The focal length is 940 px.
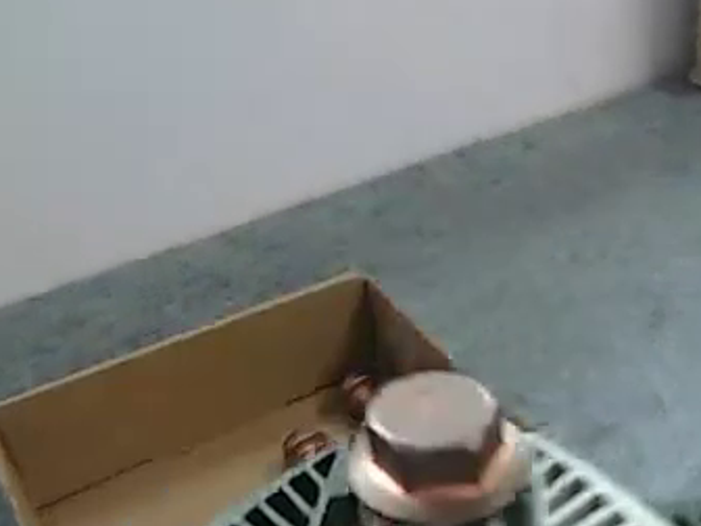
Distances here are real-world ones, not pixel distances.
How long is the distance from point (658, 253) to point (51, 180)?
345 millimetres

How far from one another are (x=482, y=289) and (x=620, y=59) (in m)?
0.272

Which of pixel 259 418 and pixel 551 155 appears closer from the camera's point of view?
pixel 259 418

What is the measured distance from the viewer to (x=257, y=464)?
420mm

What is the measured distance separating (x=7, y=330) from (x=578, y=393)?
1.051 ft

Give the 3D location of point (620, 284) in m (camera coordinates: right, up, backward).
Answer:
(0.147, -0.012, -0.503)

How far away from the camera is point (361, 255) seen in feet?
1.852

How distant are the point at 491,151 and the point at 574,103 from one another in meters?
0.081

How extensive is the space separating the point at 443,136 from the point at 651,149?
14.2 centimetres

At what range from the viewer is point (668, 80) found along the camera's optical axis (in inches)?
28.74

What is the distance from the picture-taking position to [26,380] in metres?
0.499

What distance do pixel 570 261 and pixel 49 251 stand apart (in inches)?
11.92

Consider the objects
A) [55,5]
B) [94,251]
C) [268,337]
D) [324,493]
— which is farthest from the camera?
[94,251]

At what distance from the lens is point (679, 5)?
69.6cm

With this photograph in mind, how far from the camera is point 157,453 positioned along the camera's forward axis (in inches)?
16.95

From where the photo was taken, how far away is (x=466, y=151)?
26.34 inches

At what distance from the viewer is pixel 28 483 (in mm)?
408

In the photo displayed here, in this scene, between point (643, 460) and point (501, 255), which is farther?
point (501, 255)

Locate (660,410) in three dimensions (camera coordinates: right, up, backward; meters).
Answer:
(0.140, -0.066, -0.414)

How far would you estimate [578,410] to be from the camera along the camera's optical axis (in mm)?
421

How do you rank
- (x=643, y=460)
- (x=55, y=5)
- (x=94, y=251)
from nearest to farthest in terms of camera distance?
(x=643, y=460)
(x=55, y=5)
(x=94, y=251)

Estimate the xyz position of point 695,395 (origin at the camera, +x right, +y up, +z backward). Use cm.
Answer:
(15.8, -6.0, -41.8)

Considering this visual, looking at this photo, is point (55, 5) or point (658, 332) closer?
point (658, 332)
